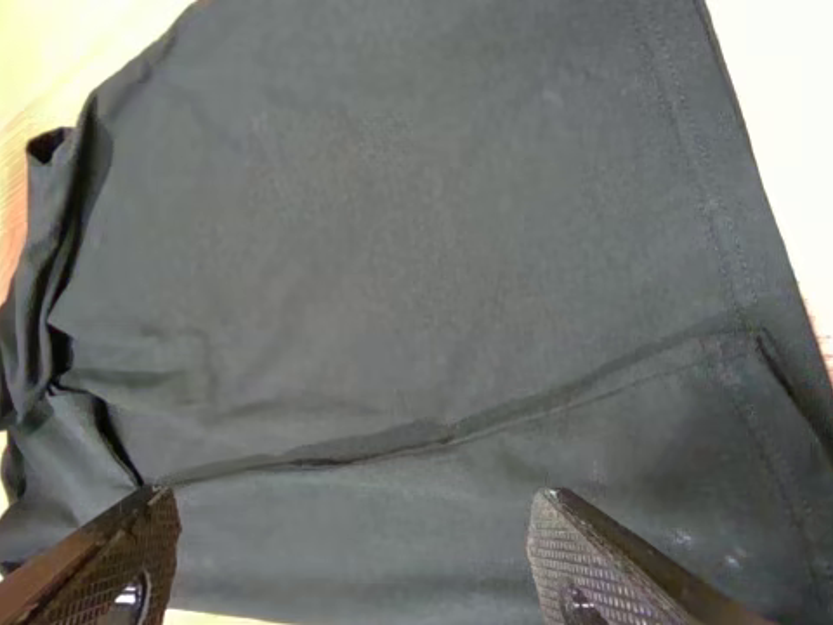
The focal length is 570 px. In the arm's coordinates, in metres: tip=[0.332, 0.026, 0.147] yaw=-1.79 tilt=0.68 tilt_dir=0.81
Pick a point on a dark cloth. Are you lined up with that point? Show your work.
Dark cloth: at (405, 297)
Spot straight below the gripper: (578, 366)
Gap right in the image ≈ -0.080 m
Gap up in the image ≈ 0.023 m
Image right, in the arm's axes = (cos(yaw), sin(yaw)) = (cos(-1.79), sin(-1.79)) = (-0.217, -0.976)
Image up, in the arm's axes = (-sin(yaw), cos(yaw)) = (0.976, -0.217)
Move = gap right × image right + gap up × image up = -0.080 × (-0.217, -0.976) + 0.023 × (0.976, -0.217) = (0.040, 0.073) m
Goal = tip + move = (0.332, 0.026) + (0.040, 0.073) = (0.372, 0.099) m
Length of the move = √(0.040² + 0.073²) = 0.083 m
Lined up (within 0.02 m)? 0.083 ≥ 0.02, so no
